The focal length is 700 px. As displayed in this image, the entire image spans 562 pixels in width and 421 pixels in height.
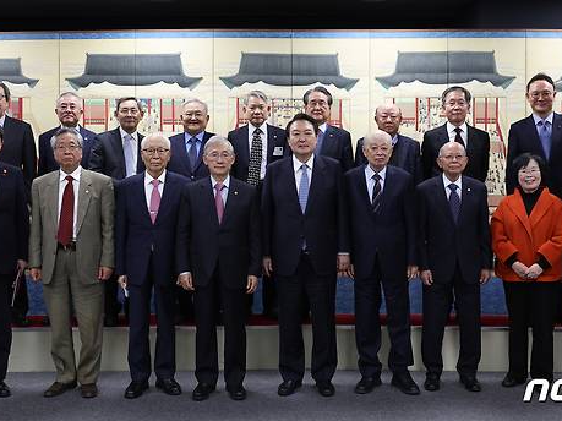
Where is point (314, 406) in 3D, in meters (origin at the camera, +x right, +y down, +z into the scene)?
(0.19, 1.15, 4.08)

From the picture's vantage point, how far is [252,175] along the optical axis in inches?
192

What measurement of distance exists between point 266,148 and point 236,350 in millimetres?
1480

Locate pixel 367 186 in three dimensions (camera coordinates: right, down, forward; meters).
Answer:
(0.53, -0.15, 4.24)

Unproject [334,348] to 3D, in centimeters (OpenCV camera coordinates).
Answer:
(34, 87, 438)

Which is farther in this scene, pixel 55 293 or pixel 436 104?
pixel 436 104

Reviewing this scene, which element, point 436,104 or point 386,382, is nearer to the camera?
point 386,382

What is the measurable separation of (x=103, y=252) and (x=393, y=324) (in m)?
1.84

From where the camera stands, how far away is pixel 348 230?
14.0 feet

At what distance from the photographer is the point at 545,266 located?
4.24 metres

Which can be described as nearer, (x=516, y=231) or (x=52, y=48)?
(x=516, y=231)

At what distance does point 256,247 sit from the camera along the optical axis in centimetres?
417

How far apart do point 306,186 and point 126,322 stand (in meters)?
1.86

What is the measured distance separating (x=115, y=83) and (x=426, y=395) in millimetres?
4424

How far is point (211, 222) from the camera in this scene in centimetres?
412

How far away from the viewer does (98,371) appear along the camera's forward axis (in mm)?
4377

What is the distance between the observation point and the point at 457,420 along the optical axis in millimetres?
3819

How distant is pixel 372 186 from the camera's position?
4.24m

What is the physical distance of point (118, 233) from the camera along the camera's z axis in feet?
13.9

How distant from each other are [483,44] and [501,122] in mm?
795

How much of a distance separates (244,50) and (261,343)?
3.19 m
